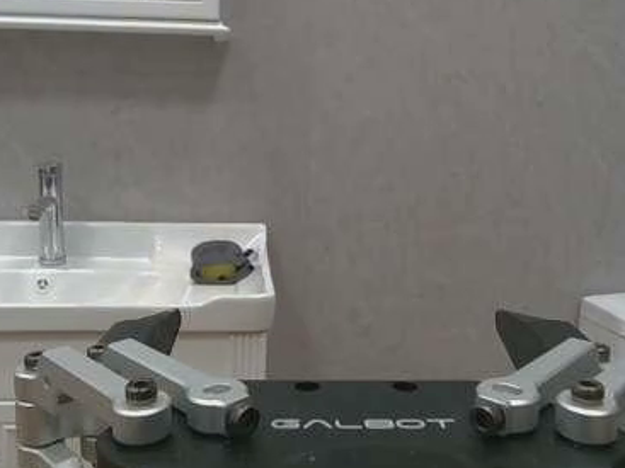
Are the camera and the surface at x=515, y=210 separated by more than 2 metres? Answer yes or no. Answer: no
Are the camera and the surface at x=390, y=271 separated by more than 3.4 metres? Answer yes or no. Answer: no
Are the camera and the surface at x=51, y=242 separated by more than 0.5 metres? Answer yes or no. Answer: yes
Are the camera and the surface at x=377, y=283 separated by more than 3 metres? Answer yes or no. Answer: no
Are the camera and the surface at x=538, y=38 separated by more than 1.9 metres? Answer yes or no. Answer: no
Are the camera and the surface at x=84, y=264 separated by more than 0.5 metres? Answer yes or no. Answer: yes
